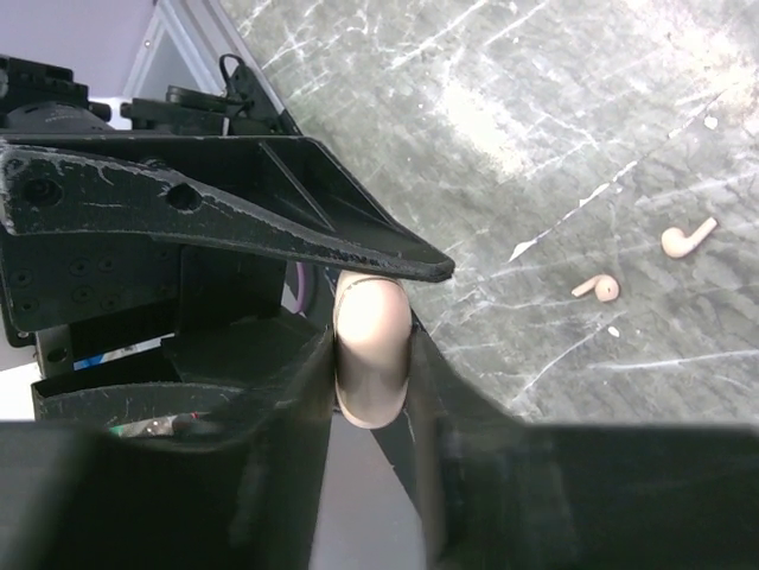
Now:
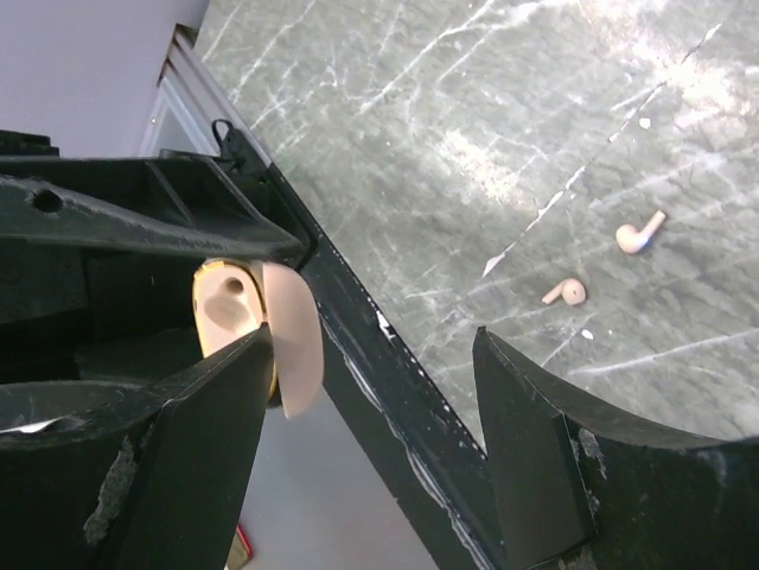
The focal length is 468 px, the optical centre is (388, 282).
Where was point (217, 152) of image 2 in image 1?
[223, 91]
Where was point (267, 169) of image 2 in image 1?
[279, 116]
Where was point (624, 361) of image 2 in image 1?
[647, 362]
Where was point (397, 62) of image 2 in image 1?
[441, 16]
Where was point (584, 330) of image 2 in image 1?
[610, 327]
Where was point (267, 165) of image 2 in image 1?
[279, 112]
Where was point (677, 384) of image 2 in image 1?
[699, 389]
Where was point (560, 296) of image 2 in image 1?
[591, 290]
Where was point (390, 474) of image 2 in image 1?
[389, 442]
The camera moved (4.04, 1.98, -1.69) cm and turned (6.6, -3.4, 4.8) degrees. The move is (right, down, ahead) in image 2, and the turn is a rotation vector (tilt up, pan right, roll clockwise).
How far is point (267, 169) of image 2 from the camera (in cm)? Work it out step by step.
Same point in image 1: (279, 116)
Lens distortion: small
With the camera's turn undone = (279, 116) rotated by (-6.6, 3.4, -4.8) degrees = (300, 184)
Parallax in x = 300 - 267 = 33 px
Pixels from centre = 300 - 388 = -88 px
Depth = (focal length * move right - pixels from centre * move ahead) / parallax = (468 * 4.04 - (-88) * (-1.69)) / 33 = (1890.72 - 148.72) / 33 = 1742 / 33 = 52.8 cm
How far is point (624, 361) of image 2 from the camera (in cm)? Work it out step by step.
Same point in image 1: (647, 362)
Lens distortion: small
With the camera's turn undone = (647, 362) rotated by (-6.6, 3.4, -4.8) degrees = (700, 398)
Parallax in x = 700 - 624 = 76 px
Pixels from centre = 700 - 388 = 312 px
Depth = (focal length * move right - pixels from centre * move ahead) / parallax = (468 * 4.04 - 312 * (-1.69)) / 76 = (1890.72 - (-527.28)) / 76 = 2418 / 76 = 31.8 cm
